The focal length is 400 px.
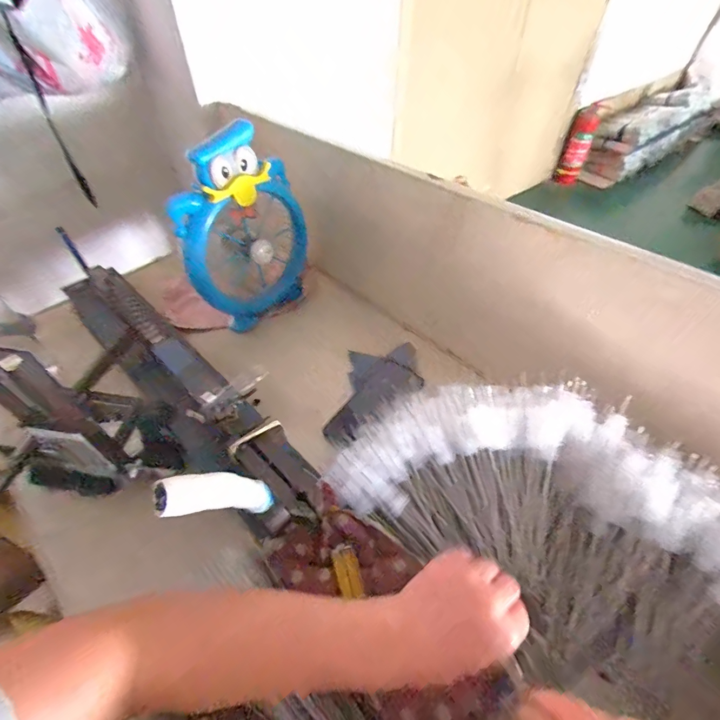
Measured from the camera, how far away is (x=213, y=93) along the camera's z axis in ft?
2.860

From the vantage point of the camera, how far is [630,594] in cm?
38.7

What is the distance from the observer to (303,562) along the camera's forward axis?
0.418 m

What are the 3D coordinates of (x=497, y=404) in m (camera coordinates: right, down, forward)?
(0.141, 0.045, 0.405)

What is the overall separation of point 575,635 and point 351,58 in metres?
1.557

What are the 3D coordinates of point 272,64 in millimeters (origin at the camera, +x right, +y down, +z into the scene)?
(-230, -779, 1042)

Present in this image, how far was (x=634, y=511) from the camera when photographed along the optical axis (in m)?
0.385

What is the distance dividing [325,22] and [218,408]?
125.0 cm

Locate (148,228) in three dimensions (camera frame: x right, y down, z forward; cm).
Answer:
(-77.4, -47.9, 144.7)

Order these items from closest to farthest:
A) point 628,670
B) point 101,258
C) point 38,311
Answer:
1. point 628,670
2. point 38,311
3. point 101,258

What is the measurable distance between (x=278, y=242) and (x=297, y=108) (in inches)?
27.14

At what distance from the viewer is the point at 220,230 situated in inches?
24.64

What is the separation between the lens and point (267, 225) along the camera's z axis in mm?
709

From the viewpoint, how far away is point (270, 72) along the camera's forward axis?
104.6 cm

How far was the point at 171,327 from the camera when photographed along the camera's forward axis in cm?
74.1

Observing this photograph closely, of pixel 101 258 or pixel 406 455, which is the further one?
pixel 101 258

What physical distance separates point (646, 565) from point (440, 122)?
5.981 ft

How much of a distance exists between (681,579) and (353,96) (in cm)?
153.1

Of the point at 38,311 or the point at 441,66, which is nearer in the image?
the point at 38,311

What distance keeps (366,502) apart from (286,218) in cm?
53.1

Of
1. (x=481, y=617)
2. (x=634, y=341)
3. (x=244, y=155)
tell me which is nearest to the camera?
(x=481, y=617)

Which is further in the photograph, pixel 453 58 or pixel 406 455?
pixel 453 58

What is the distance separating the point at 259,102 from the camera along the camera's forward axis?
107.1 cm
